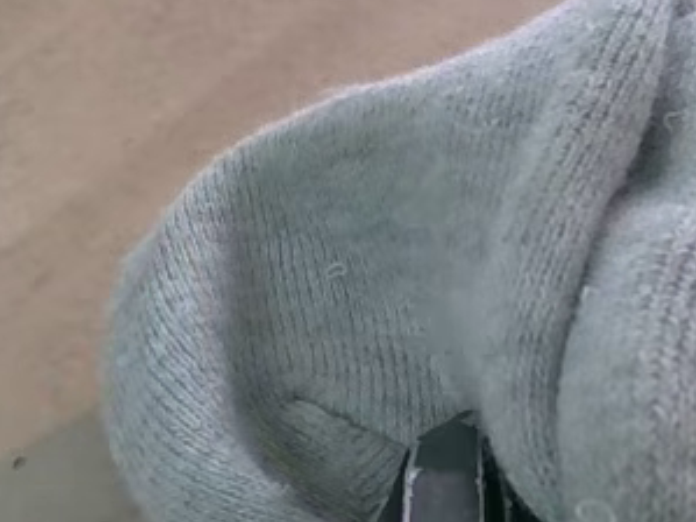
i need the depth for point column 33, row 411
Report lengths in cm. Answer: Maybe 13.8 cm.
Depth reading at point column 483, row 117? Report lengths in cm. Answer: About 9.4 cm from the camera.
How far back from the lens is point column 219, row 446? Report lengths in cm. Answer: Roughly 9.8 cm from the viewpoint.
